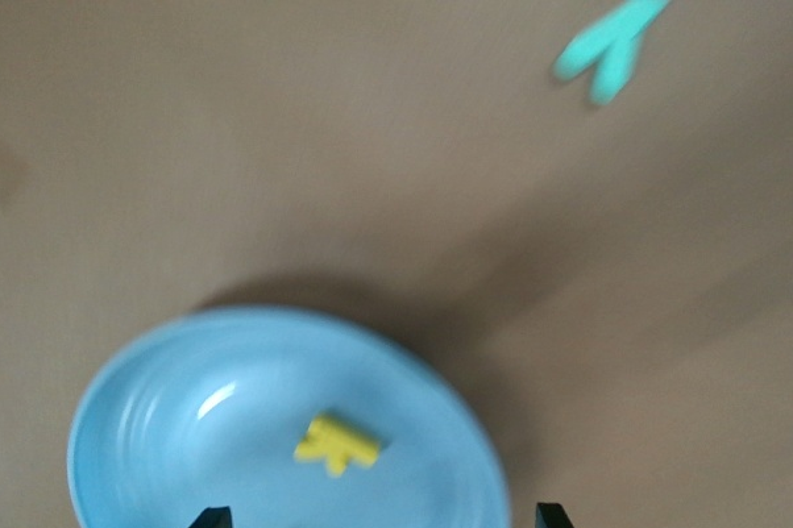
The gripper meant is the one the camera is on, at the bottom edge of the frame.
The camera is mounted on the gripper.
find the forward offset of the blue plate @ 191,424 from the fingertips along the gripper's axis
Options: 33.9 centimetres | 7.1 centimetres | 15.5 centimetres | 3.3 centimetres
7.1 centimetres
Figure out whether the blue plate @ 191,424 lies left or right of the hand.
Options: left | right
left
